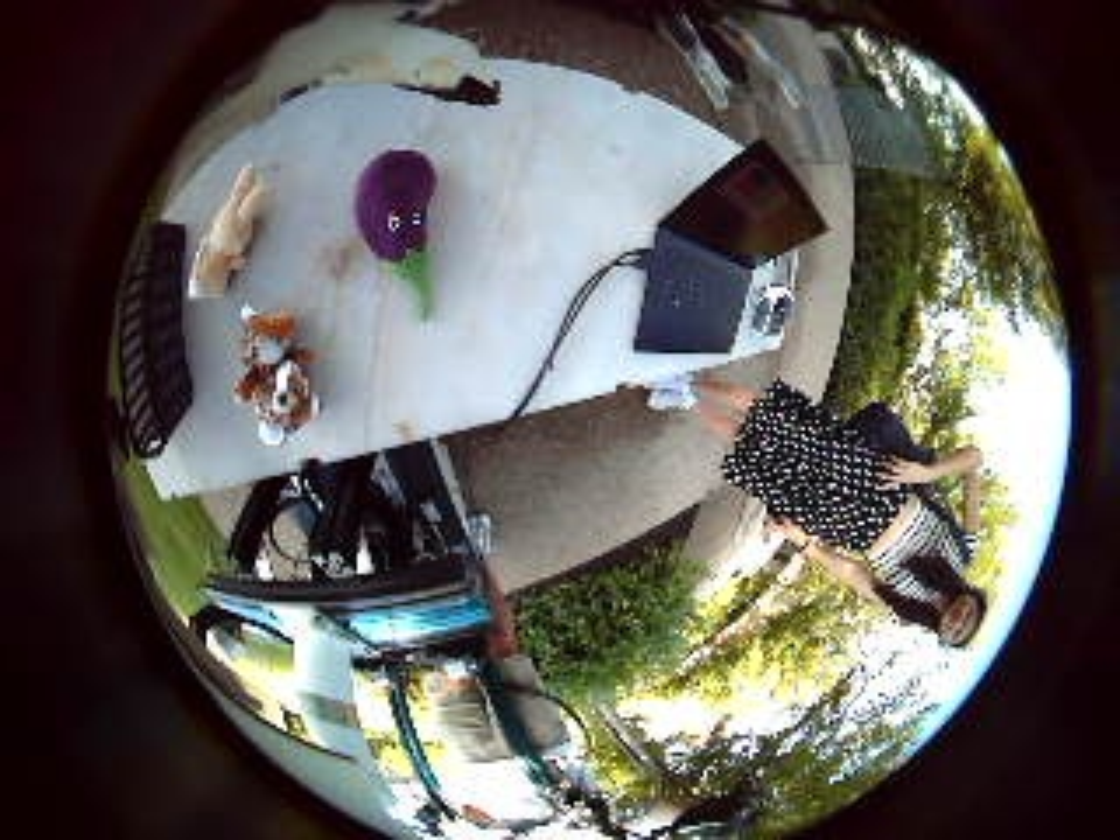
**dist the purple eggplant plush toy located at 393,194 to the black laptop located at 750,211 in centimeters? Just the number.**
54.6

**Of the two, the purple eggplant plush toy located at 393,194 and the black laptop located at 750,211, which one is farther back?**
black laptop

